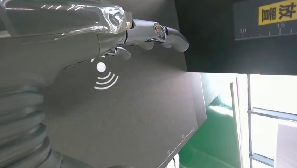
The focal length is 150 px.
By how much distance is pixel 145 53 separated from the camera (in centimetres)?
21.1

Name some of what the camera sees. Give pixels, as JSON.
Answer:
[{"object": "platform", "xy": [140, 116]}]
